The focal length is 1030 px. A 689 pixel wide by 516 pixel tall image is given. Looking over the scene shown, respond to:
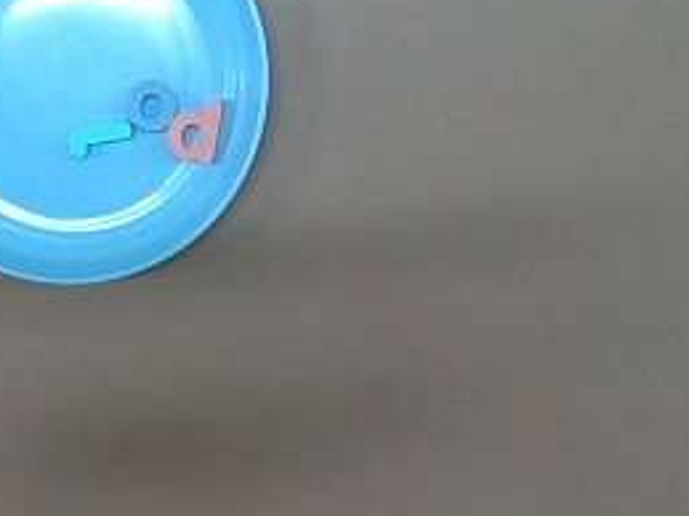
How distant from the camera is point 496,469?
0.58 metres

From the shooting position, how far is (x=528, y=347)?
57.0 cm

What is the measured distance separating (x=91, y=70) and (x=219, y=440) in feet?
0.68

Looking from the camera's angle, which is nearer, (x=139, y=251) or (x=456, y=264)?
(x=139, y=251)

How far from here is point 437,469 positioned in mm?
577

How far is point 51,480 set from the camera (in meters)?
0.55

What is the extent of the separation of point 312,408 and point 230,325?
65 millimetres

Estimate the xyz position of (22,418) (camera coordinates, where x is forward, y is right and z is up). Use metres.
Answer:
(0.544, -0.177, -0.088)

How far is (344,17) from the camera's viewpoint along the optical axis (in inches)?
20.68

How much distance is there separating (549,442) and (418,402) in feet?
0.25

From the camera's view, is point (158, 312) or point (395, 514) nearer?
point (158, 312)

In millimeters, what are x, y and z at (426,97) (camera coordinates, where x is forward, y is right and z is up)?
(538, 39, 79)

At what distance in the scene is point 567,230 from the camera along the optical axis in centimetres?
56.0

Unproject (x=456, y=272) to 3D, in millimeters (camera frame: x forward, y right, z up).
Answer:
(557, 56, -9)

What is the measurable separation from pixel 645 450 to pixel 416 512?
0.13 meters

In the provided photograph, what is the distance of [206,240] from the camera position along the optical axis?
0.54 meters

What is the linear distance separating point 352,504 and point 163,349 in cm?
13.8

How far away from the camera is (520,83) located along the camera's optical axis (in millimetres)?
542

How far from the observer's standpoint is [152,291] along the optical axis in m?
0.54

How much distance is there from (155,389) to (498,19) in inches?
10.10
